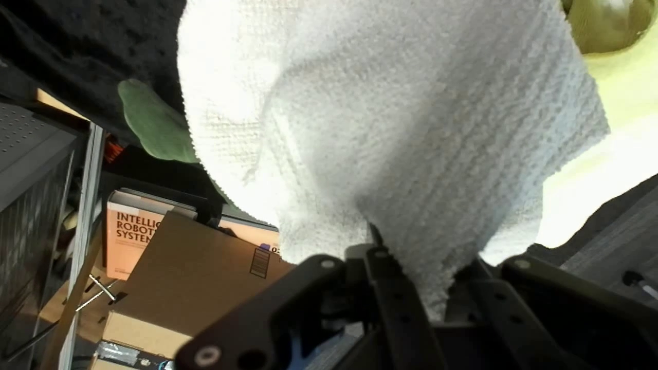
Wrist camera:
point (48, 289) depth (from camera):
156 centimeters
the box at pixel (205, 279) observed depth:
73 centimeters
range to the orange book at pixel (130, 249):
89 centimeters
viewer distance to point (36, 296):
148 centimeters
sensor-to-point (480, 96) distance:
12 centimeters
